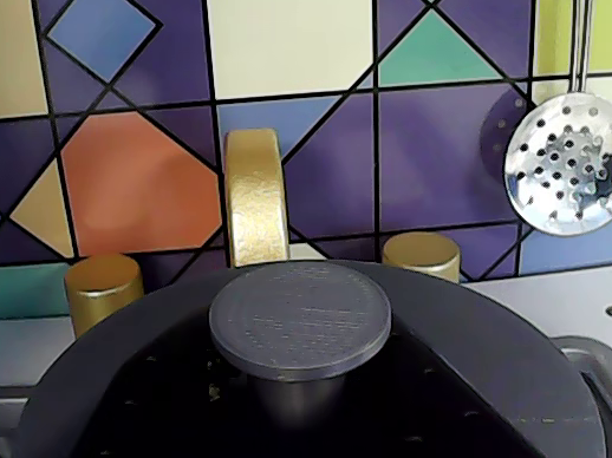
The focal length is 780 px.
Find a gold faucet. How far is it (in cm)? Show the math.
Position in the image: (256, 196)
Opposite edges: (226, 199), (284, 194)
Apparent size = sqrt((284 - 226)^2 + (199 - 194)^2) = 58 px
Real size: about 1.8 cm
Distance = focal length * real size / apparent size = 780 * 1.8 / 58 = 24.2 cm
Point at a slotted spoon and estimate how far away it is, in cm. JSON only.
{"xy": [566, 162], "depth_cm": 29.7}
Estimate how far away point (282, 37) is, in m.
0.28
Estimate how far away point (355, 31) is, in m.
0.28
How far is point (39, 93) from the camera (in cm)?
28.1
